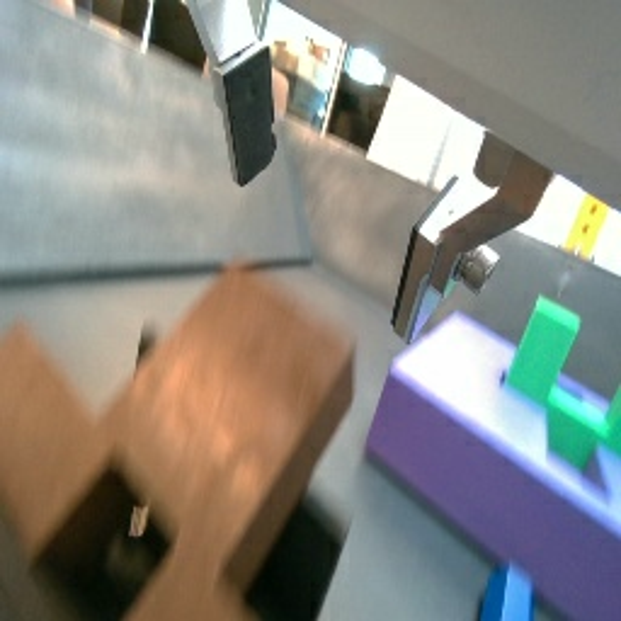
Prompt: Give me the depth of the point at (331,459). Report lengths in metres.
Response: I'd say 0.249 m.

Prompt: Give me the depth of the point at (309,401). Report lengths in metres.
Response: I'd say 0.124 m.

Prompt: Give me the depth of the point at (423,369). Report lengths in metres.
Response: I'd say 0.264 m.

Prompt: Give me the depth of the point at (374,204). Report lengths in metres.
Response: I'd say 0.573 m.

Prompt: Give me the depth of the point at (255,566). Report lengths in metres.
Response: I'd say 0.125 m.

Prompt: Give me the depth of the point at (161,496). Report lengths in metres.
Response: I'd say 0.114 m.

